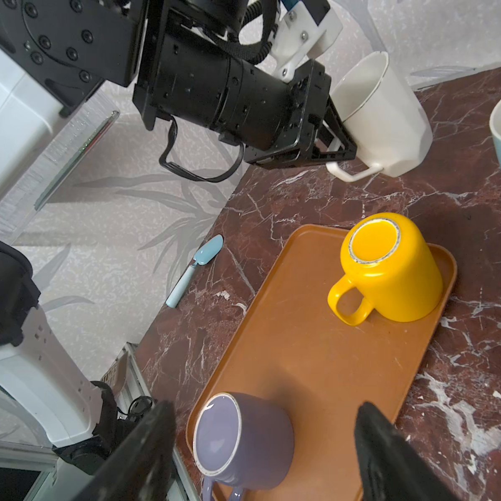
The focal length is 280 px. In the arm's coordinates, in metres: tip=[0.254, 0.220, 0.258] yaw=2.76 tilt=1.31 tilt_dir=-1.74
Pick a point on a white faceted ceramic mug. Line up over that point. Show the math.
White faceted ceramic mug: at (382, 117)
Going straight down, the gripper lands at: (447, 488)
Error right in the image ~ 0.091 m (measured parallel to the ground, though from here the point appears left of the landing spot)
Error up in the image ~ 0.252 m
Image right, in the arm's axes = (cos(yaw), sin(yaw)) = (cos(2.76), sin(2.76)) = (-0.928, 0.372)
Image up, in the arm's axes = (-sin(yaw), cos(yaw)) = (-0.372, -0.928)
Move = error right * image right + error up * image up = 0.091 * (-0.928, 0.372) + 0.252 * (-0.372, -0.928) = (-0.178, -0.200) m
Goal = tip + move = (0.254, 0.220) + (-0.178, -0.200) = (0.076, 0.020) m
Length of the move = sqrt((-0.178)**2 + (-0.200)**2) = 0.268 m
Lined up before the move (within 0.02 m)? 0.268 >= 0.02, so no
